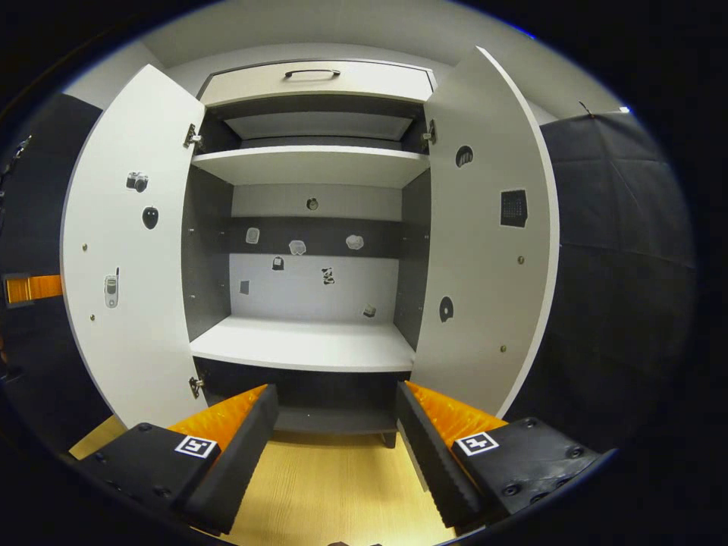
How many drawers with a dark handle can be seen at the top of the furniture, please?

One drawer

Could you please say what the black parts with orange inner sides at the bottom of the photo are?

They are the fingers of a gripper.

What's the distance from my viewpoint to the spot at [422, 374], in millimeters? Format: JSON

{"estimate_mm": 385}

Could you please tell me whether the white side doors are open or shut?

Wide open

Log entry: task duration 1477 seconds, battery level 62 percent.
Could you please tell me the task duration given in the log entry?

The task duration was 1477 seconds.

